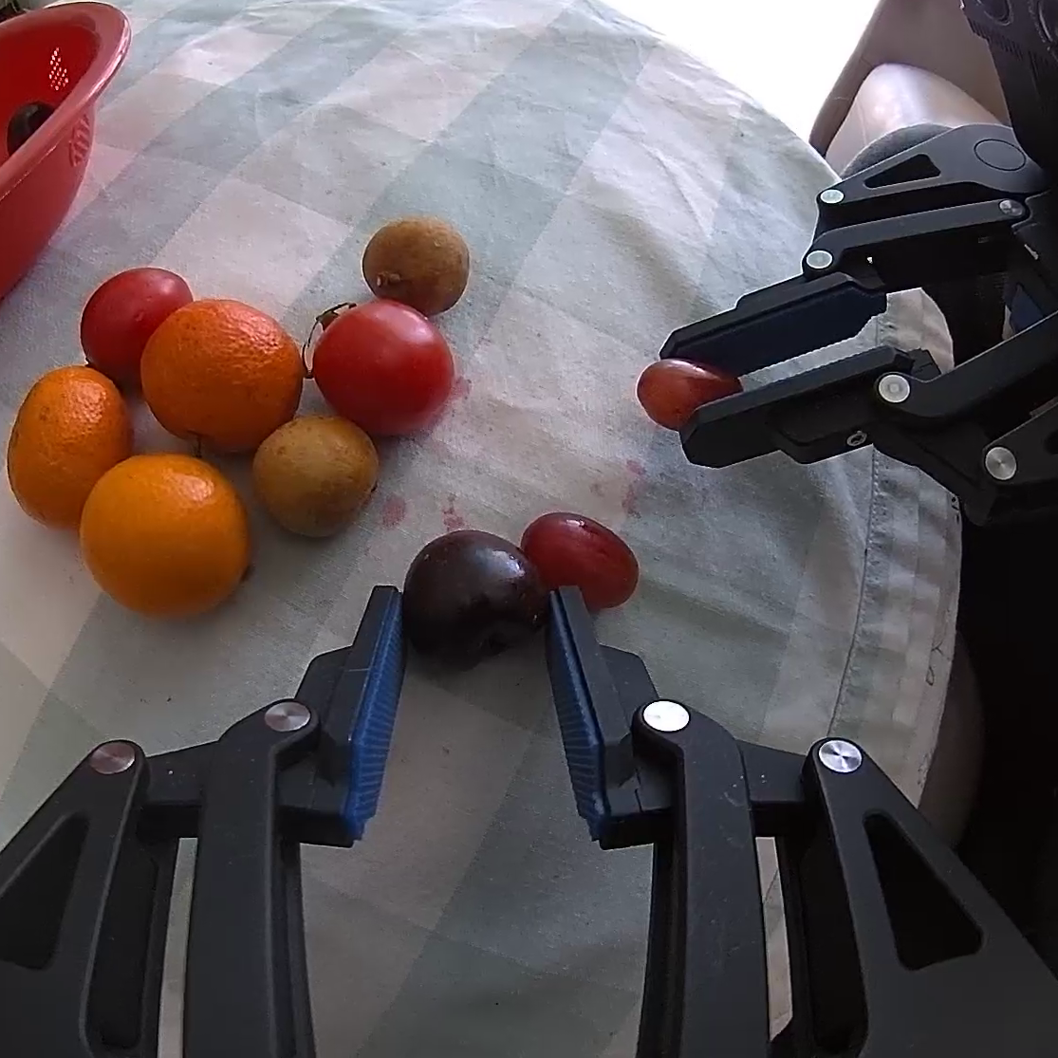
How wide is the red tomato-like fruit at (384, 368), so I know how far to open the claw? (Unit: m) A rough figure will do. 0.03
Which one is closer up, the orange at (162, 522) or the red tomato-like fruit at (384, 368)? orange
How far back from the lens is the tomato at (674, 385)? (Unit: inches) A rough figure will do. 5
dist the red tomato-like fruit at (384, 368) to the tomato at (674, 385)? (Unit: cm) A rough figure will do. 7
